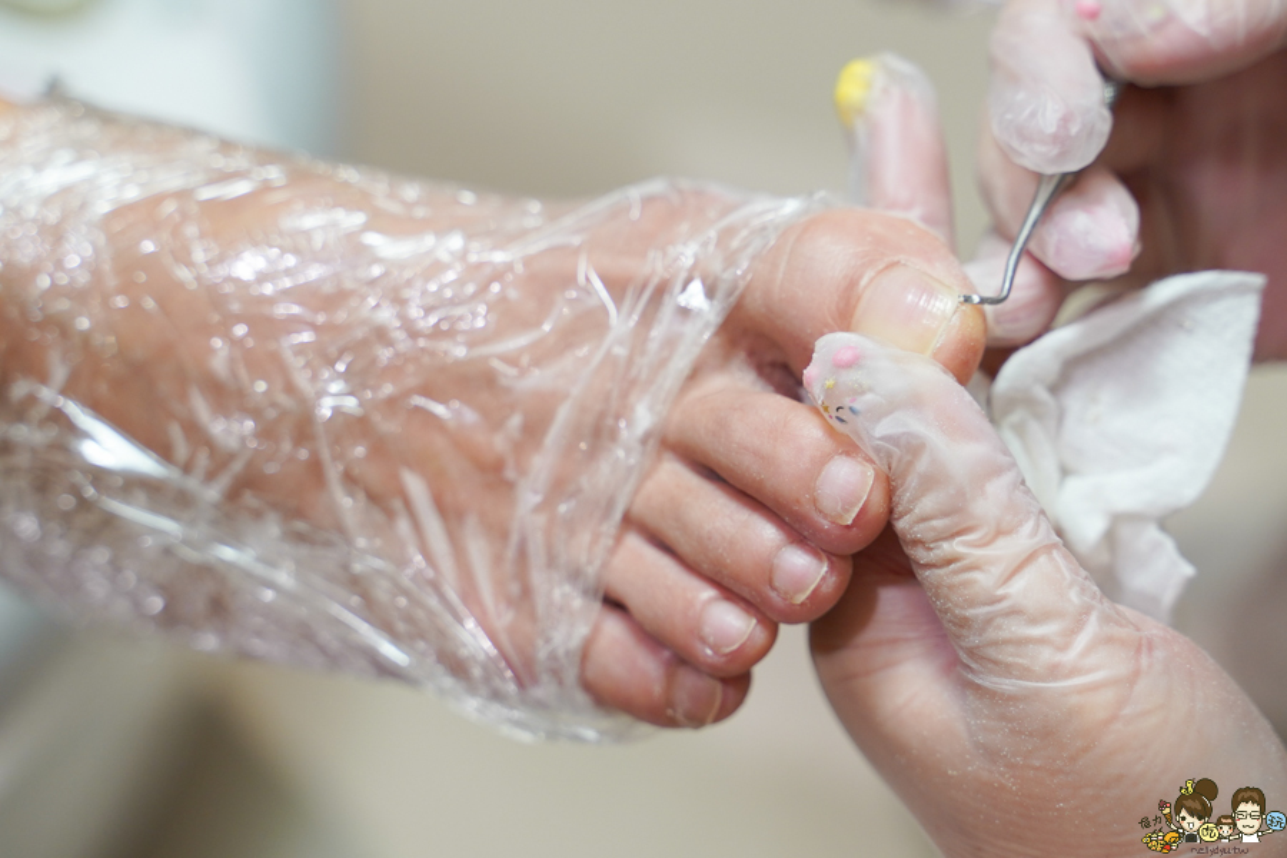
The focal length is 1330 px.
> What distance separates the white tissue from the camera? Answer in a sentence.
The distance between the lens and the white tissue is 24.0 cm.
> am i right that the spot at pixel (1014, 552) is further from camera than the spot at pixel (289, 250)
Nope
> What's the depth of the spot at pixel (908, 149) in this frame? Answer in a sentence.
The estimated depth of the spot at pixel (908, 149) from the camera is 26.2 cm.
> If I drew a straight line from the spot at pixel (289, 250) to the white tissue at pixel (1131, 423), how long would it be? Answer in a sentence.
The distance from the spot at pixel (289, 250) to the white tissue at pixel (1131, 423) is 16.1 cm.
